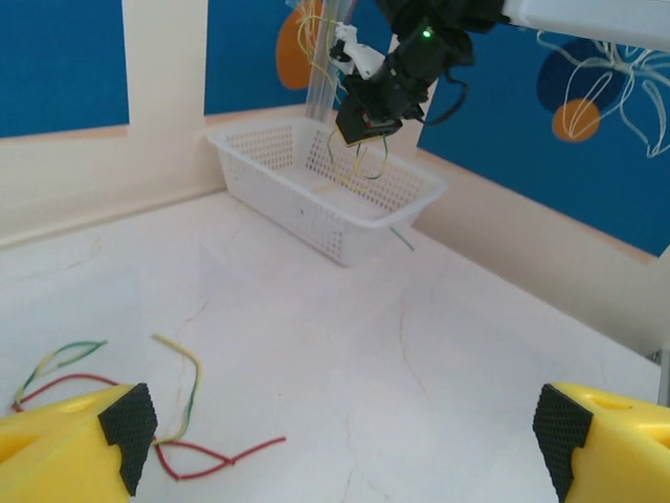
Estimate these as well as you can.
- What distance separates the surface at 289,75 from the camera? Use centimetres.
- 76.7 cm
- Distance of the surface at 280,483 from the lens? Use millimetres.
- 344 mm
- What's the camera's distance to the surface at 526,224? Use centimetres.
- 68.3 cm
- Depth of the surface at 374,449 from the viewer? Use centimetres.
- 38.8 cm
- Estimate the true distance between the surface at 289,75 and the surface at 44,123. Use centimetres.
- 41.9 cm
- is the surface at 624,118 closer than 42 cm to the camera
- No
